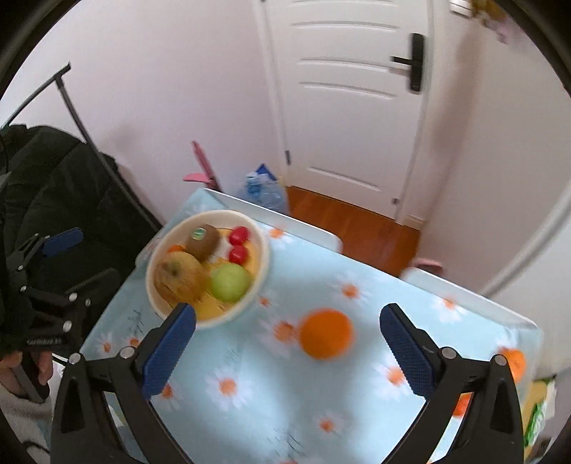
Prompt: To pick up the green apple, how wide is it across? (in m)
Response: 0.048

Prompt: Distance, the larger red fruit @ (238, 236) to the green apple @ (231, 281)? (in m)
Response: 0.088

